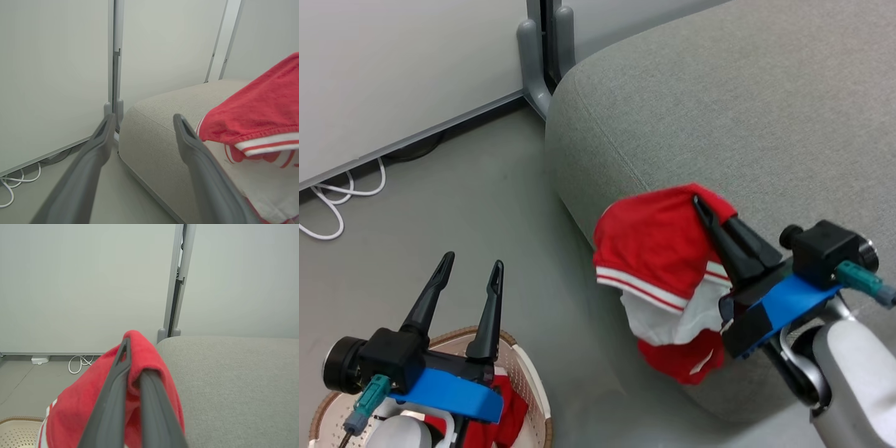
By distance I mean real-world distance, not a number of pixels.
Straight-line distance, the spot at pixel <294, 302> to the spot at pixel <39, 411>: 1271 mm.
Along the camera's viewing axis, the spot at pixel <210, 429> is 259 mm out.
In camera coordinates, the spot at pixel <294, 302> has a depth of 764 mm.
